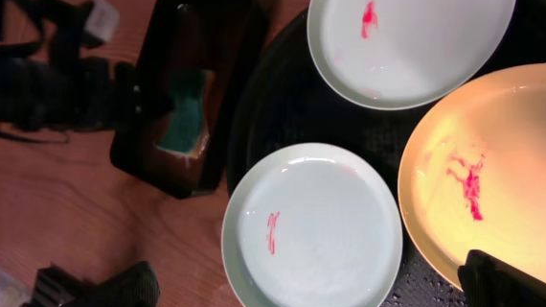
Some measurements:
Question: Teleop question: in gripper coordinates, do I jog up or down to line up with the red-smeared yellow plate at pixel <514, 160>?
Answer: down

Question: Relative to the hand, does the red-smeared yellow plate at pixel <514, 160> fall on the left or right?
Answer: right

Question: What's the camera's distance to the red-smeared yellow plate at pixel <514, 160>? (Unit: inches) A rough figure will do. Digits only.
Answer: 10

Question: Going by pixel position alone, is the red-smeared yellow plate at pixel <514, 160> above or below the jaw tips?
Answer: above

